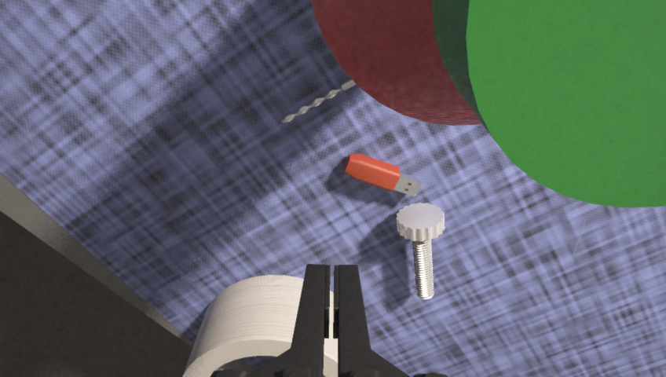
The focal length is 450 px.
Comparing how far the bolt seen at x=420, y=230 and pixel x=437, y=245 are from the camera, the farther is pixel x=437, y=245.
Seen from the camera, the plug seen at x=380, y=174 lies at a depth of 21.7 cm.
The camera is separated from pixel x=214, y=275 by 26.4 cm.
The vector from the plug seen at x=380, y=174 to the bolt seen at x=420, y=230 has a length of 3.3 cm.
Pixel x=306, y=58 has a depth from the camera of 20.0 cm.
